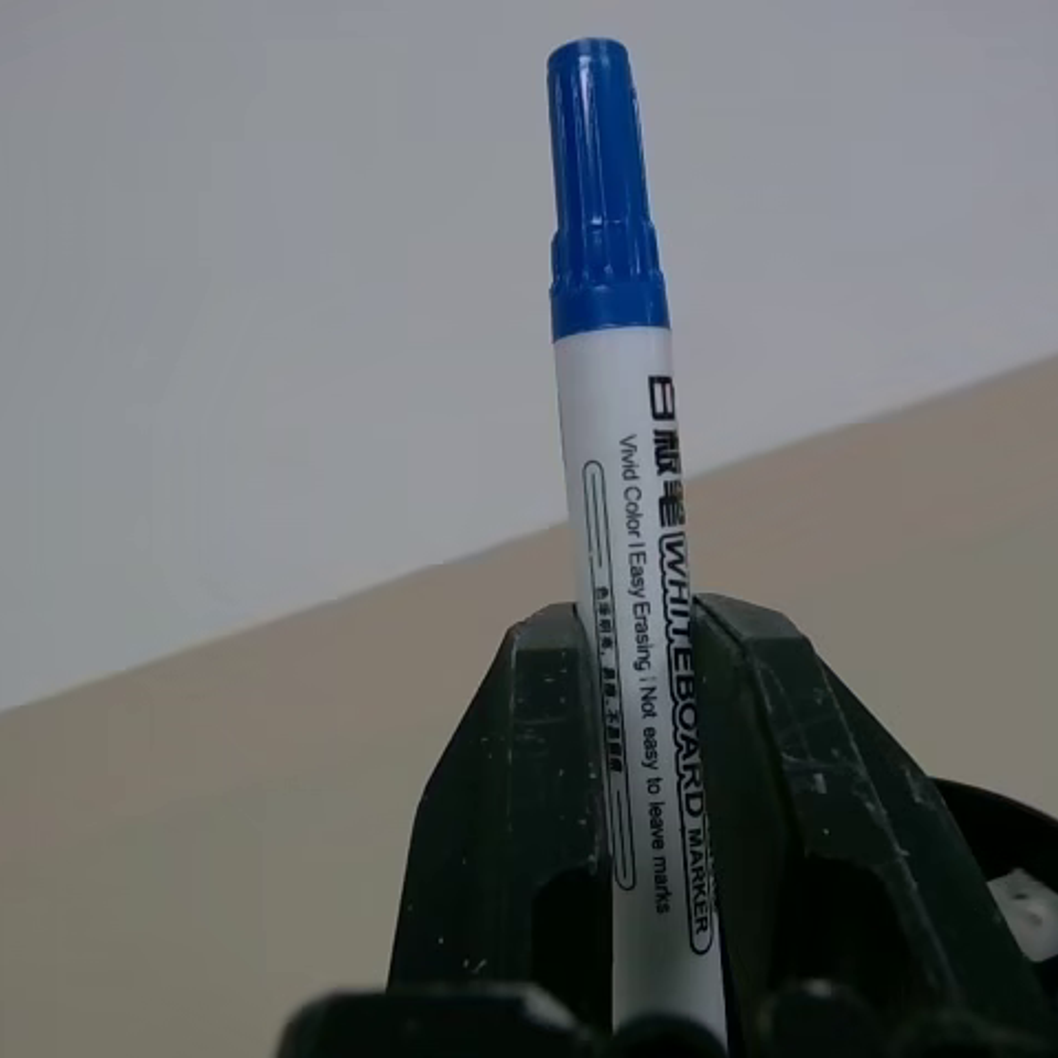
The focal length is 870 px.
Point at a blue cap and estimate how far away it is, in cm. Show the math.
Position in the image: (609, 285)
Opposite edges: (576, 43), (611, 327)
Size in pixels = √((611 − 576)² + (327 − 43)²) = 286 px
Real size ≈ 3.1 cm
Depth = focal length × real size / size in pixels = 870 × 3.1 / 286 = 9.4 cm
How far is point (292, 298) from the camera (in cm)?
46.8
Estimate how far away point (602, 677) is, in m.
0.093
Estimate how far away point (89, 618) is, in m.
0.506
